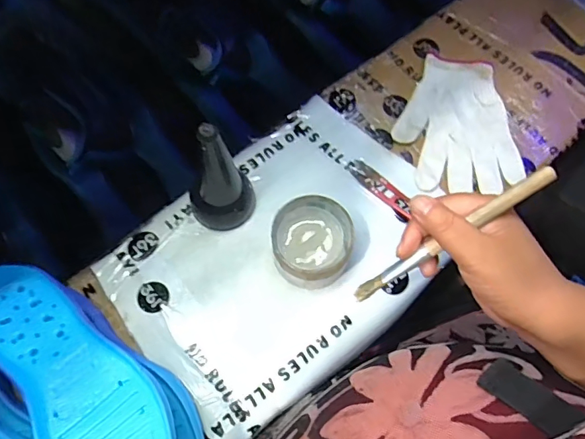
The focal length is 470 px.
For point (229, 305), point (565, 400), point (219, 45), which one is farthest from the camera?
point (219, 45)

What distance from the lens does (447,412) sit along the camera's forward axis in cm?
28.1

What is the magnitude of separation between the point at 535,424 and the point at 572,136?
0.440 meters

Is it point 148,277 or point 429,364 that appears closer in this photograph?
point 429,364

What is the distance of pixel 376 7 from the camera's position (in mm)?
725

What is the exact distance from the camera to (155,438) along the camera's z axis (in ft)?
1.176

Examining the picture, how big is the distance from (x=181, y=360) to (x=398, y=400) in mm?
242

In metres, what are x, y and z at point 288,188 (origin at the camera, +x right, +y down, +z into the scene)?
(-0.004, -0.035, 0.540)

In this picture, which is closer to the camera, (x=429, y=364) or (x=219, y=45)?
(x=429, y=364)

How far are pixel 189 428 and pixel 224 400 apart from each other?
41mm

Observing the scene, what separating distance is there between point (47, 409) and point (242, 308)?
0.629 feet

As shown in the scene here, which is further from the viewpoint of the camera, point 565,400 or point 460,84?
point 460,84

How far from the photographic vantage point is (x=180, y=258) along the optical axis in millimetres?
506

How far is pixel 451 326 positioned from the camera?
58.3 centimetres

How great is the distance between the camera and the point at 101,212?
59.6 cm

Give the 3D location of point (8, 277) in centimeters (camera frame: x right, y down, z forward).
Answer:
(-25.5, 5.3, 43.2)

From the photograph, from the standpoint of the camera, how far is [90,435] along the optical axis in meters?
0.364

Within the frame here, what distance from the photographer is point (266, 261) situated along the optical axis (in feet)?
1.648

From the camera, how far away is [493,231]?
0.999ft

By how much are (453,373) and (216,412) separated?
24.1 centimetres

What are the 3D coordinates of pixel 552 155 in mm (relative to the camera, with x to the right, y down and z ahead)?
(322, -79, 572)

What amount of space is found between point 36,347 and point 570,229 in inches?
29.81

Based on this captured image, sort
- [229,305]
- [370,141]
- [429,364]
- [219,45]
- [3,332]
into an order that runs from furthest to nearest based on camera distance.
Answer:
[219,45]
[370,141]
[229,305]
[3,332]
[429,364]
